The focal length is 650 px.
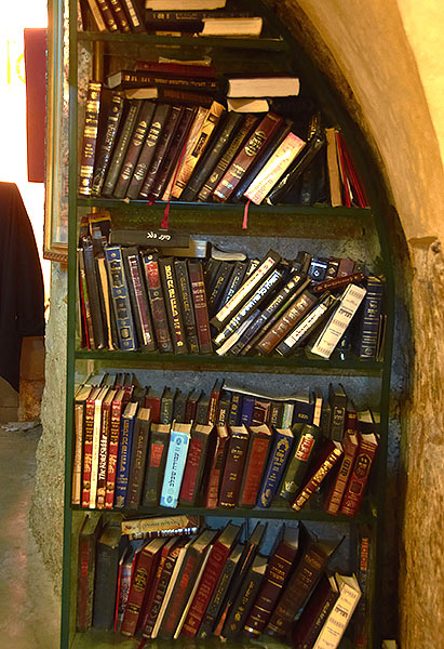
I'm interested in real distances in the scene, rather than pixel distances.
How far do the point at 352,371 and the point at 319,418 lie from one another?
0.27 metres

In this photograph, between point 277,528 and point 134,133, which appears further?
point 277,528

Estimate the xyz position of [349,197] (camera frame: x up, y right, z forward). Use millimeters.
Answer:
(383, 384, 1954)

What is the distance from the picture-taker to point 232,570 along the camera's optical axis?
208 cm

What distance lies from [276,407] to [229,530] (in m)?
0.48

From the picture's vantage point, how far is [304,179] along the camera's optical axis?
6.55 ft

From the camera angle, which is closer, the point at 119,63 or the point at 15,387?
the point at 119,63

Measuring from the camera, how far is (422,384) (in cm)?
186

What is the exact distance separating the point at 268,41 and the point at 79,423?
1.27 m

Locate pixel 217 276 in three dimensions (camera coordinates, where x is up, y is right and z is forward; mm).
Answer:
(152, -14, 2045)

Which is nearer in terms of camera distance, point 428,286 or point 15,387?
point 428,286

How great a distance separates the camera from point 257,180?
194 centimetres

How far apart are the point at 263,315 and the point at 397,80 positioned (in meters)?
0.80

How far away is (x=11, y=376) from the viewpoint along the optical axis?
13.8 ft

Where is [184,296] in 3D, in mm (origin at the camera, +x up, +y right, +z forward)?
(85, -116, 1996)

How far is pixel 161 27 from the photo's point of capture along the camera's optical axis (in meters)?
1.89

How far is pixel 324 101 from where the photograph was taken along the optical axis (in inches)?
82.8

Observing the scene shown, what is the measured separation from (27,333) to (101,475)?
7.63ft

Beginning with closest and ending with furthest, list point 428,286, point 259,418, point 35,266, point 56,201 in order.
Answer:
1. point 428,286
2. point 259,418
3. point 56,201
4. point 35,266

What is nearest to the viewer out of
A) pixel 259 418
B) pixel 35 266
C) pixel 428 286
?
pixel 428 286

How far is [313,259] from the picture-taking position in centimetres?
204

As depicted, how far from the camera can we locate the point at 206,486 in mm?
2068

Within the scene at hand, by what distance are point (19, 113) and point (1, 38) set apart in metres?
0.47
